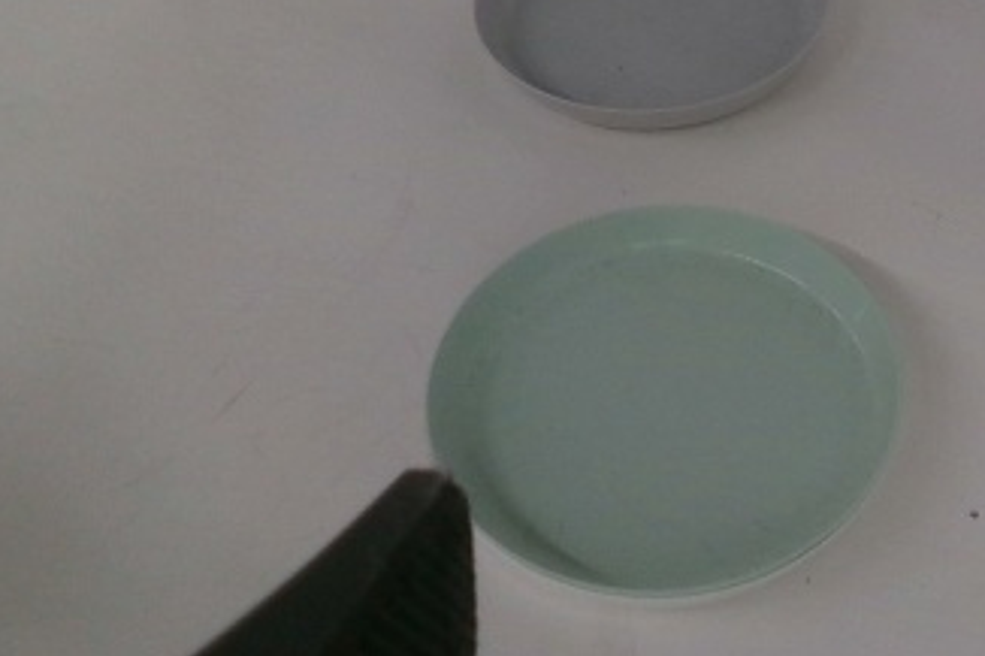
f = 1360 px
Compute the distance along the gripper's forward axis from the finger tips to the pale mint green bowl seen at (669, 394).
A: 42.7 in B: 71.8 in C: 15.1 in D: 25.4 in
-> C
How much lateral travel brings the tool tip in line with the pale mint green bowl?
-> Left: 0.6 in
